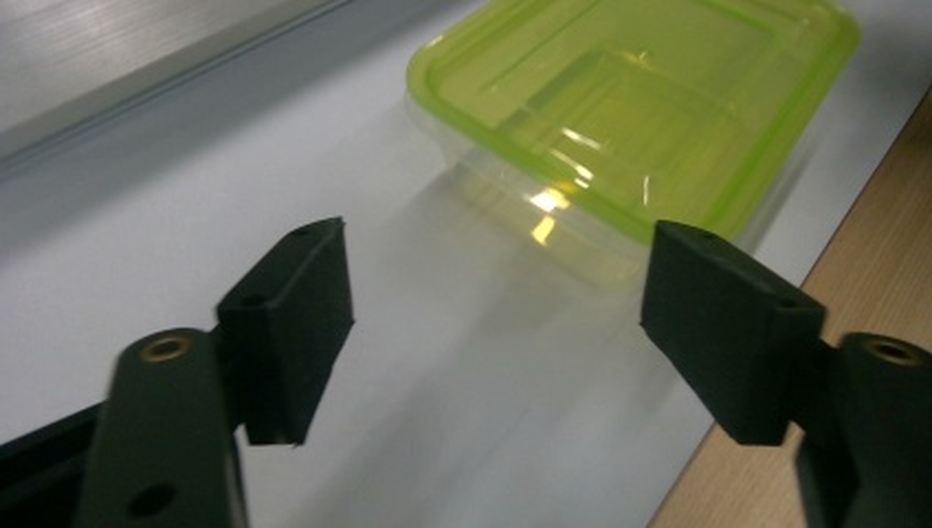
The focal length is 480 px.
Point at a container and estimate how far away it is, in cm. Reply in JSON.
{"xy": [636, 104], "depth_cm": 22.1}
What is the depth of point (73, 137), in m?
0.194
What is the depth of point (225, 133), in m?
0.201
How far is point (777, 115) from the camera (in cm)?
15.5
